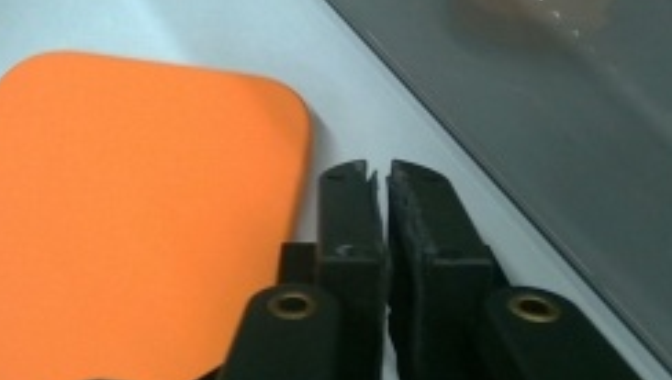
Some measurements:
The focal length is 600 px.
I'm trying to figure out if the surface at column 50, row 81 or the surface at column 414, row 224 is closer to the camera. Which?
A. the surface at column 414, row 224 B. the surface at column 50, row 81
A
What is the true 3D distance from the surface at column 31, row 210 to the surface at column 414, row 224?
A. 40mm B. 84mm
B
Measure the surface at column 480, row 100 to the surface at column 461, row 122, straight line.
8mm
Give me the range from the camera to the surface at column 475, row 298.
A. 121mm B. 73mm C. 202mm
B
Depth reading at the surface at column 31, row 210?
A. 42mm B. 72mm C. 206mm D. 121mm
D
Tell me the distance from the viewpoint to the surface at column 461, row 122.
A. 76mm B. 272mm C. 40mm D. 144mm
D
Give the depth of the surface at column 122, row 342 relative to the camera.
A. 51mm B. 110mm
B
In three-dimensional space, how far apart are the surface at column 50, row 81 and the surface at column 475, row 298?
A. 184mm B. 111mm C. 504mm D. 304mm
B
